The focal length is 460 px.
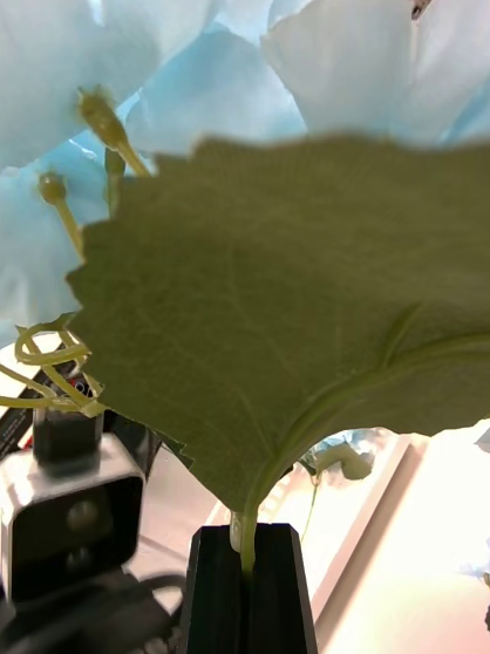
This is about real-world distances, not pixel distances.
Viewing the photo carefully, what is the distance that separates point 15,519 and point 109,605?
0.178ft

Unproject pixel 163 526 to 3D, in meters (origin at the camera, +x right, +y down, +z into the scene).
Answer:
(-0.400, 0.981, 2.284)

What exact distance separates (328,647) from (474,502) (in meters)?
0.258

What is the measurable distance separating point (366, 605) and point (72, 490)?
0.545m

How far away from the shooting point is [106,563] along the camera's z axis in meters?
0.154

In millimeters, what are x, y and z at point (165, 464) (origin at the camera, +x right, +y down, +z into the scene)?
(-399, 694, 2341)

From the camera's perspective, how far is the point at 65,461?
5.52 inches

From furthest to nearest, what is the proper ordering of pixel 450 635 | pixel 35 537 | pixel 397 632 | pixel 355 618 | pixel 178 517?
pixel 178 517, pixel 355 618, pixel 397 632, pixel 450 635, pixel 35 537

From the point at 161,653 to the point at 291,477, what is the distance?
737 millimetres

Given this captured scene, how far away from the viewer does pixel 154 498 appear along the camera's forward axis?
2306mm

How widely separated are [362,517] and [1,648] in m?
0.528

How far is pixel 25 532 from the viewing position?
0.421 feet

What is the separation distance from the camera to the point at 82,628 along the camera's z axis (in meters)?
0.149

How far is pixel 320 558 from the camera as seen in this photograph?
0.665 meters

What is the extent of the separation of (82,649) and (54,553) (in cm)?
3.4

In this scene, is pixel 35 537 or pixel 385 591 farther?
pixel 385 591

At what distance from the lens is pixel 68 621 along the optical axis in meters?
0.149

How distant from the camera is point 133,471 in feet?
0.482

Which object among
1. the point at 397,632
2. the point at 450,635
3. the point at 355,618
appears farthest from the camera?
the point at 355,618

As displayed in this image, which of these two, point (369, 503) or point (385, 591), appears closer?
point (385, 591)

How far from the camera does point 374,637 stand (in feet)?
1.708

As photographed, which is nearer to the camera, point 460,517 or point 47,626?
point 47,626

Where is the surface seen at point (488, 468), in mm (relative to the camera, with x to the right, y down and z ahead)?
(265, 154, 508)
